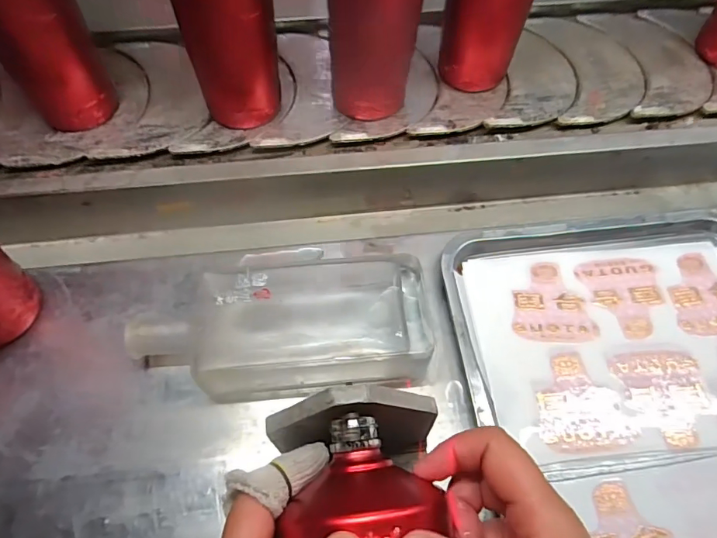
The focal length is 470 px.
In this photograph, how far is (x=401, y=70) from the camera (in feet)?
1.506

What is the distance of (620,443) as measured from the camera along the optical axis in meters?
0.345

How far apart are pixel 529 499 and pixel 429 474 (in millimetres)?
47

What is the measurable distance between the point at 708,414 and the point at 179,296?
440mm

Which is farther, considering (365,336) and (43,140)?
(43,140)

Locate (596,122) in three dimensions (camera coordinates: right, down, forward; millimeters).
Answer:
(245, -151, 486)

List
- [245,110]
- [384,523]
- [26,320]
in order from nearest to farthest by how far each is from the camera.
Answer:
[384,523], [26,320], [245,110]

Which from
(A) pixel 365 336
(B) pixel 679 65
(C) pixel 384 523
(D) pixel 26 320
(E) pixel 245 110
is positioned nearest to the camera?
(C) pixel 384 523

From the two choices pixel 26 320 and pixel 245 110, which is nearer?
pixel 26 320

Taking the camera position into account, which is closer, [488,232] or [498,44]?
[488,232]

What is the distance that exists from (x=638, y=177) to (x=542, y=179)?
11.9cm

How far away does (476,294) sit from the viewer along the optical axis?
401 millimetres

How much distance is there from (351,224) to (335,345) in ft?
0.605

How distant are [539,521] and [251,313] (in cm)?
23.2

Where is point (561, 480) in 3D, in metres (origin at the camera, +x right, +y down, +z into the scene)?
(0.144, 0.151, 0.332)

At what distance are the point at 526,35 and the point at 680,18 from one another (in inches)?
7.86

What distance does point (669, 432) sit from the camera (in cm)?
34.9

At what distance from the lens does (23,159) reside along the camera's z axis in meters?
0.461

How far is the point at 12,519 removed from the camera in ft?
1.066

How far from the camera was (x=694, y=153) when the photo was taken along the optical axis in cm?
48.0

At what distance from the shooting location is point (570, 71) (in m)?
0.525

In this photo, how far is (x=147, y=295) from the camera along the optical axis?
0.424 metres

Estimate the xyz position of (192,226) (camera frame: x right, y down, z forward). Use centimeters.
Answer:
(-17.7, -4.5, 50.3)
